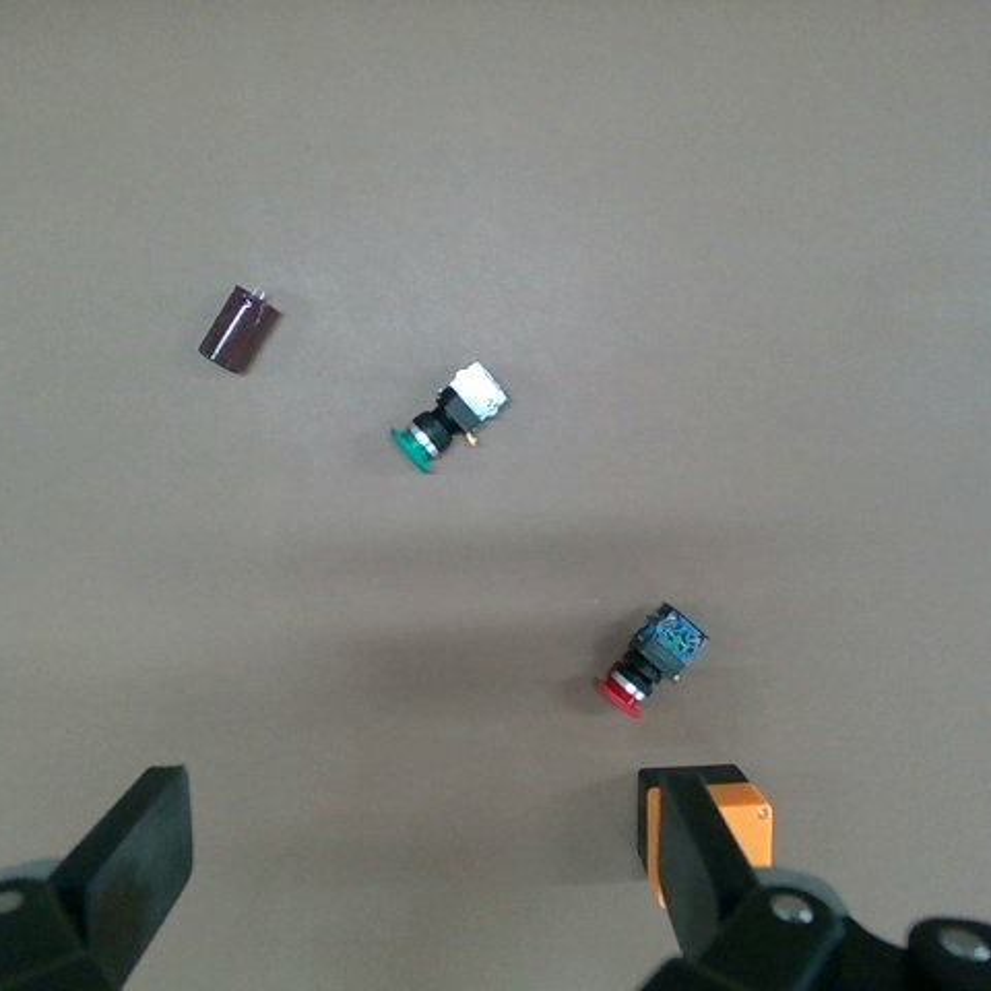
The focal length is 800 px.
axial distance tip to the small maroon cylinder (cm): 37.5
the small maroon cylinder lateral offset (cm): left: 14.0
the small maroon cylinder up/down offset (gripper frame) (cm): up: 13.5
